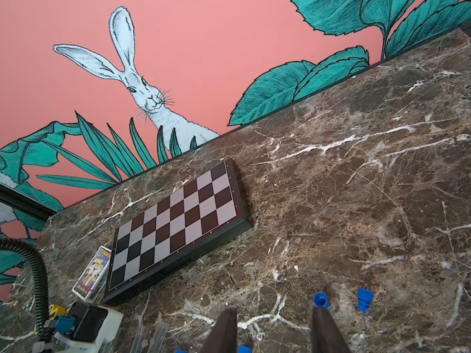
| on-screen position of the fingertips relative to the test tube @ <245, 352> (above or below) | Above. |
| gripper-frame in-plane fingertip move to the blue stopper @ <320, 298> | Right 5.6 cm / down 16.2 cm. |
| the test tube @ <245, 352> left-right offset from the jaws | Left 3.1 cm. |
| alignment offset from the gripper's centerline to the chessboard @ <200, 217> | Left 12.1 cm / down 16.2 cm. |
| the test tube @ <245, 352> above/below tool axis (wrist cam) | Down 22.0 cm. |
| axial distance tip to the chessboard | 28.6 cm. |
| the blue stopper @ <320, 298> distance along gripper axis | 13.9 cm. |
